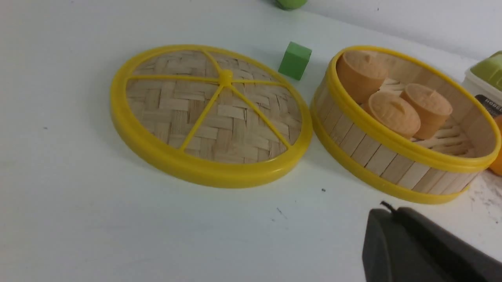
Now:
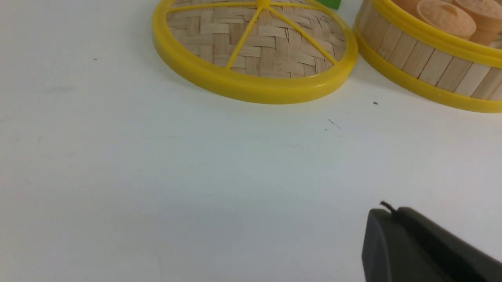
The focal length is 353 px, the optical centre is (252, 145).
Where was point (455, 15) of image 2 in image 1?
[402, 112]
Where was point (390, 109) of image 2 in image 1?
[337, 197]
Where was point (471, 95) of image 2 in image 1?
[412, 188]
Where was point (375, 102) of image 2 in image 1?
[323, 189]
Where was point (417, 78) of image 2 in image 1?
[364, 167]
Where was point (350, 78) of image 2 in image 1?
[302, 159]
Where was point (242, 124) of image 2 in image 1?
[191, 211]
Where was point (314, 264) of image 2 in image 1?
out of view
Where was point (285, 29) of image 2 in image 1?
[244, 109]
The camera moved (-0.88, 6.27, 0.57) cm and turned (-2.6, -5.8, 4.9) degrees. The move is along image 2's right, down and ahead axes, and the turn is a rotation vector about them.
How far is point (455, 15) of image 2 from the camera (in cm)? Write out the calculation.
Match in image 1: (402, 112)
Lens distortion: small
With the camera's turn undone = (402, 112) rotated by (2.6, 5.8, -4.9) degrees = (443, 79)
Shift in y = 79 - 15 = 64 px
Pixels from centre = 79 - 145 = -66 px
Depth = (focal length * move down - pixels from centre * move ahead) / shift = (353 * 6.27 - (-66) * 0.57) / 64 = (2213.31 - (-37.62)) / 64 = 2250.93 / 64 = 35.2 cm
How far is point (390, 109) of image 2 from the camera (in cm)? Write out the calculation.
Match in image 1: (337, 197)
Lens distortion: small
With the camera's turn undone = (337, 197) rotated by (2.6, 5.8, -4.9) degrees = (379, 173)
Shift in y = 173 - 109 = 64 px
Pixels from centre = 173 - 145 = 28 px
Depth = (focal length * move down - pixels from centre * move ahead) / shift = (353 * 6.27 - 28 * 0.57) / 64 = (2213.31 - 15.96) / 64 = 2197.35 / 64 = 34.3 cm
